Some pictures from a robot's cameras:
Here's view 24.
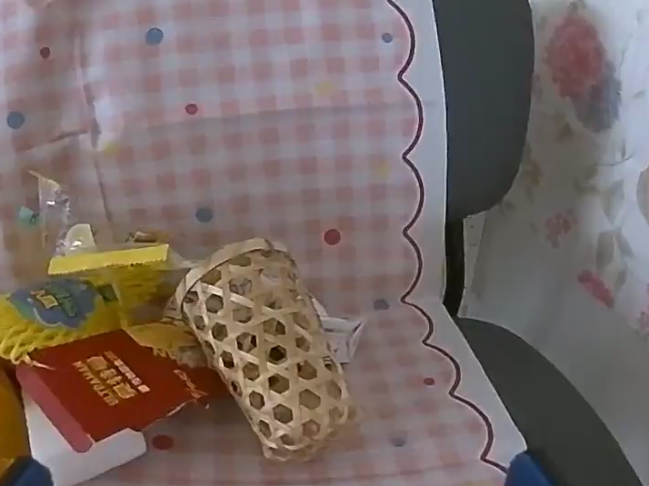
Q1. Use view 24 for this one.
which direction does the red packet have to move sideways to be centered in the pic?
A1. Right.

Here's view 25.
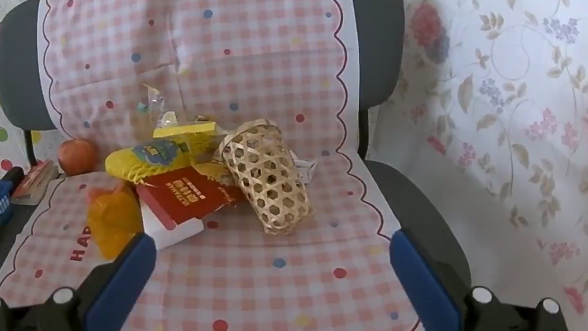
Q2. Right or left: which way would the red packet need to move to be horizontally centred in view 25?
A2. Right.

